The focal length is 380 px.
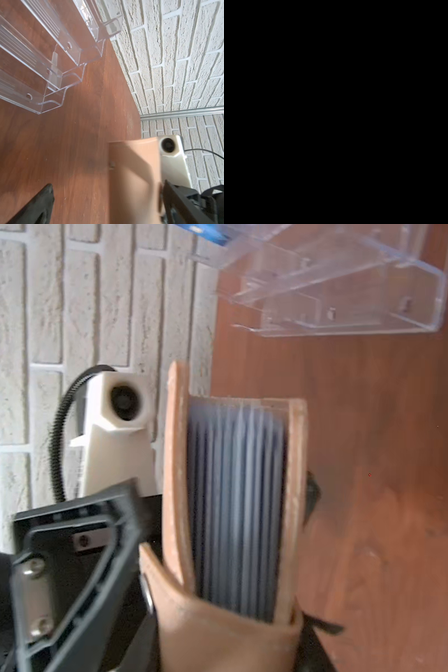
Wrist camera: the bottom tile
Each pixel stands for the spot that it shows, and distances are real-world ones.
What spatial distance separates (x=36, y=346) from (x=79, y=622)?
17.90 inches

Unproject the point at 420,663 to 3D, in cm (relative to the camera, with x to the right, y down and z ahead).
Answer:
(8.3, 8.5, 16.6)

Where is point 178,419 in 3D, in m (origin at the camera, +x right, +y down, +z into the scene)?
(-0.009, -0.006, 0.076)

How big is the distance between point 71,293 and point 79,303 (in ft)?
0.05

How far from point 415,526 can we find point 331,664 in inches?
4.14

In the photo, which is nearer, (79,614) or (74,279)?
(79,614)

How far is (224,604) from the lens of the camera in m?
0.08

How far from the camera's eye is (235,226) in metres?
0.25

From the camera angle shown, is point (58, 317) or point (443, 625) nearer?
point (443, 625)

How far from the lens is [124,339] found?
0.54m

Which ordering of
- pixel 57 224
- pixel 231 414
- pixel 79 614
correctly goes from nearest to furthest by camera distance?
pixel 231 414
pixel 79 614
pixel 57 224

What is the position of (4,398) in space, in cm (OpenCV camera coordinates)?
(-30.2, -6.6, 52.0)

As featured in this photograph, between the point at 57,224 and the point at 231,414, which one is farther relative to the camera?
the point at 57,224

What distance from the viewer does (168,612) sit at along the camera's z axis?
7.6 centimetres

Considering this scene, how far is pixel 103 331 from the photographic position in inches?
20.77

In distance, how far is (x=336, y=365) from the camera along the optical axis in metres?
0.22

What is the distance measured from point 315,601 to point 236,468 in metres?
0.20

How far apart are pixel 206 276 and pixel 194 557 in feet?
1.74

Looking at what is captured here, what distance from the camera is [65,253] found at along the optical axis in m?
0.49

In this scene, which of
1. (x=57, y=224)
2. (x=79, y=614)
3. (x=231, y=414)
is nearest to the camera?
(x=231, y=414)

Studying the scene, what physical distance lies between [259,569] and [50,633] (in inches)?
4.91

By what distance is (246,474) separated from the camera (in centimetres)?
7.6

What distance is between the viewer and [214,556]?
78mm
